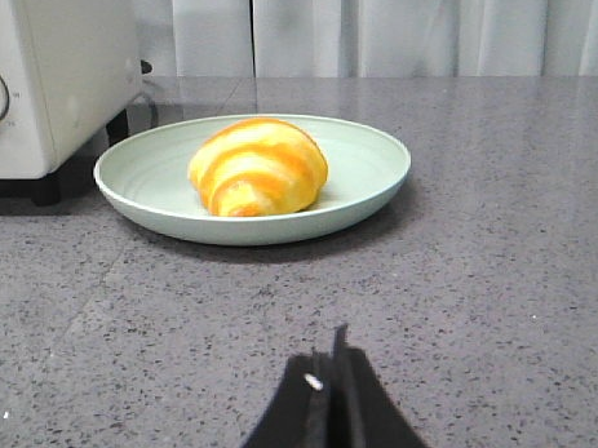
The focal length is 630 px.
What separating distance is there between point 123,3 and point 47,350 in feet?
1.061

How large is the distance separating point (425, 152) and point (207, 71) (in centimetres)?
35.6

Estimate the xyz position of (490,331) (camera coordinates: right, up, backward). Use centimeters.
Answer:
(8.3, -4.7, -27.6)

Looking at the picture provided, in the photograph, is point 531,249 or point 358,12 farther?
point 358,12

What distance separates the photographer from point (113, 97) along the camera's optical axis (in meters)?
0.477

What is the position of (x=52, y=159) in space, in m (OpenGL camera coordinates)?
(-0.145, 0.038, -0.381)

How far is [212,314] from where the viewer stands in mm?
294

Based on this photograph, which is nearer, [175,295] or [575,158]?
[175,295]

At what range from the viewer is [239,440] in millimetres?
221

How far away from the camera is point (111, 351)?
27.0 centimetres

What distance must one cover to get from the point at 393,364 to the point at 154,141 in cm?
26.8

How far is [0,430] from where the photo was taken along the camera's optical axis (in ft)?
0.754

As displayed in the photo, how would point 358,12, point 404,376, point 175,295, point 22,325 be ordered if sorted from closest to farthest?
1. point 404,376
2. point 22,325
3. point 175,295
4. point 358,12

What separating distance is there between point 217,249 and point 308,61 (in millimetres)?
446

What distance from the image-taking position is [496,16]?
0.704 metres

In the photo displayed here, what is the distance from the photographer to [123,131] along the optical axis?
1.744 feet

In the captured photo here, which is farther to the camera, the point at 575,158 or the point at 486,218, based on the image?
the point at 575,158

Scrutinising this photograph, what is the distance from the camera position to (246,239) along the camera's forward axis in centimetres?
33.1

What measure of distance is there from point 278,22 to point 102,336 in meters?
0.528

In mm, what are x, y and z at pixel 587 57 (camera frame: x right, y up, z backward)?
(327, 189, -721)

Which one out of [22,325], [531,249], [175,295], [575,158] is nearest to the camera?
[22,325]

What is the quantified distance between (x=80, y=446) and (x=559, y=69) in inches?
27.09

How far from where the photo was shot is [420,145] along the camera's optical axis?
511 millimetres
